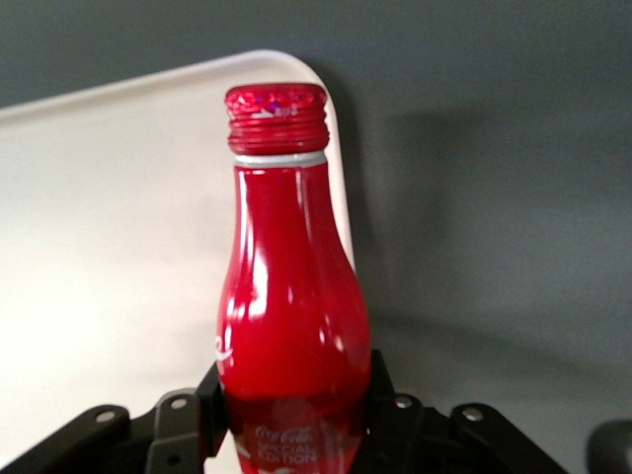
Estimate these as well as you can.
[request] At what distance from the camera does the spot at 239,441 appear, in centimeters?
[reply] 12.3
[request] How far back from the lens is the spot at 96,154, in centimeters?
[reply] 20.1
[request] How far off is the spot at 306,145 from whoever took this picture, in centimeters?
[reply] 10.6
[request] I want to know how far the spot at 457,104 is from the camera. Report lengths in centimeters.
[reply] 16.1
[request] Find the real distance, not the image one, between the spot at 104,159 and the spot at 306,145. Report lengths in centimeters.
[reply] 14.7
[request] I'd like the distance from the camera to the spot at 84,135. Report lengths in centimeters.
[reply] 20.1
